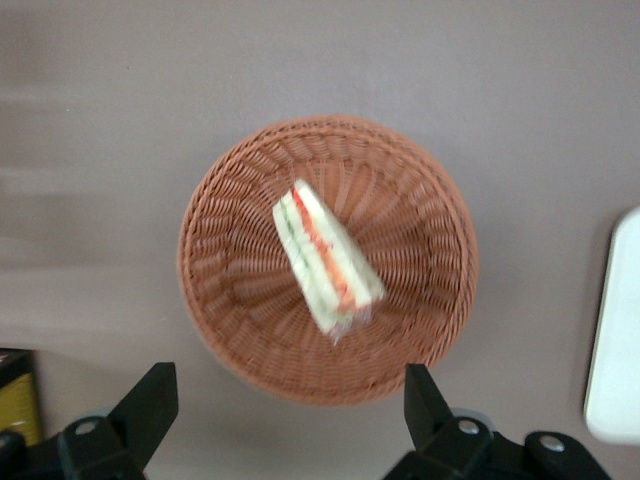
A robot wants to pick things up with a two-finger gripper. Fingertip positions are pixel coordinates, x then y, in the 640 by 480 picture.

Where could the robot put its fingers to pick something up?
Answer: [[307, 310], [368, 261]]

